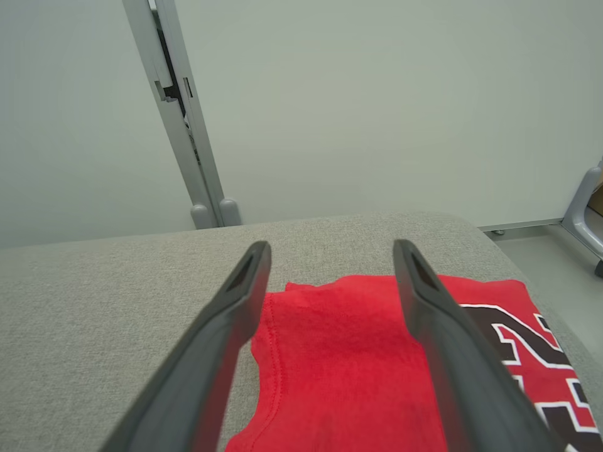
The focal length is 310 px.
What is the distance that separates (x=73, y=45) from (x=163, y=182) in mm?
250

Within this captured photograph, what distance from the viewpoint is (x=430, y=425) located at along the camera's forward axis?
17.0 centimetres

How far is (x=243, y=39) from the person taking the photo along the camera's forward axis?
458 millimetres

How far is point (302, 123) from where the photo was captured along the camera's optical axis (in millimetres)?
527

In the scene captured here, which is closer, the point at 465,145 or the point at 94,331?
the point at 94,331

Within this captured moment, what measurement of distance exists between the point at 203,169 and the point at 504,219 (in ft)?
2.072

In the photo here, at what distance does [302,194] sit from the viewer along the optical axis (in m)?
0.611

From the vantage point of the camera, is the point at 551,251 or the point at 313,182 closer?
the point at 313,182

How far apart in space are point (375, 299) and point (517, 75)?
49.5cm

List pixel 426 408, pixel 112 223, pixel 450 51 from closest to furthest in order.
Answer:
pixel 426 408
pixel 450 51
pixel 112 223

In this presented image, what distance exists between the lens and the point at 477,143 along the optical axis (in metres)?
0.537

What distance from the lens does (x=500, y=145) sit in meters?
0.537

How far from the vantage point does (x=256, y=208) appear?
63.5 cm

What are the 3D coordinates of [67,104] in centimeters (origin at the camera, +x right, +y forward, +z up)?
(-39.0, 52.4, 20.3)

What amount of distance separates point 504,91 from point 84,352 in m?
0.645

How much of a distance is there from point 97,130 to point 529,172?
31.64 inches

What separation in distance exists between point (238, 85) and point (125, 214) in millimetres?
366

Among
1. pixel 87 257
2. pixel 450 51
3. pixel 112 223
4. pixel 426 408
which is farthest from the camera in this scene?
pixel 112 223

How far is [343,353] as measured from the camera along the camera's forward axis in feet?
0.639

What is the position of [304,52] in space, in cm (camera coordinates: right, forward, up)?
(0.7, 46.2, 26.2)

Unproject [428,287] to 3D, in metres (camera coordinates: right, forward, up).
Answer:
(0.035, 0.083, -0.017)

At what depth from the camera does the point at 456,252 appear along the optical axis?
13.39 inches
